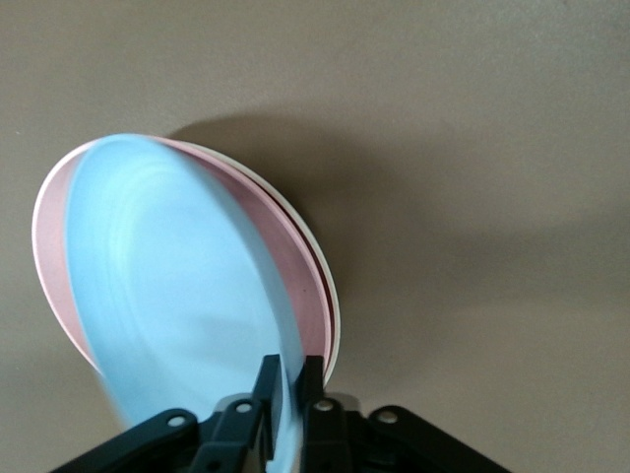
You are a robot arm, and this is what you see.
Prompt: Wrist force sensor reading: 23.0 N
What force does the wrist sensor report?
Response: 23.0 N

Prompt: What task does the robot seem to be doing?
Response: It seems to be stacking or unstacking plates with its gripper.

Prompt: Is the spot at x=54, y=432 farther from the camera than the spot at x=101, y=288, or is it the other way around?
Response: spot at x=54, y=432

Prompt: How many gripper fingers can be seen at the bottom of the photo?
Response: Two fingers

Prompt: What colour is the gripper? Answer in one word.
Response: Black

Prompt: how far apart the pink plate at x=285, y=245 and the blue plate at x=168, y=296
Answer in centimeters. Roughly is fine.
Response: 8

